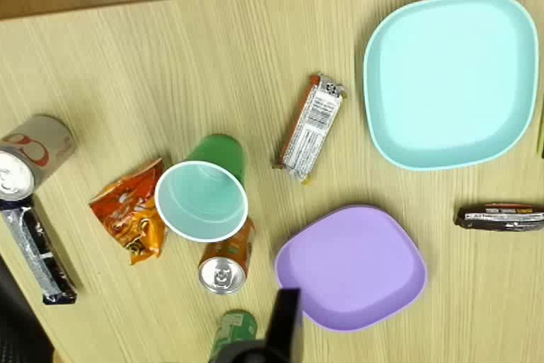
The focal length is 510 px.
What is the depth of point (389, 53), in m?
0.56
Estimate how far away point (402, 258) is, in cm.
71.1
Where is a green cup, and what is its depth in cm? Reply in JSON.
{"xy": [200, 192], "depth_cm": 59.8}
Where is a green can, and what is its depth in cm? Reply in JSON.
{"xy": [237, 326], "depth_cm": 72.3}
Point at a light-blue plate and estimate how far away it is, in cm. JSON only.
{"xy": [450, 51], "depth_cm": 56.3}
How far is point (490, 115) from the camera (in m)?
0.60
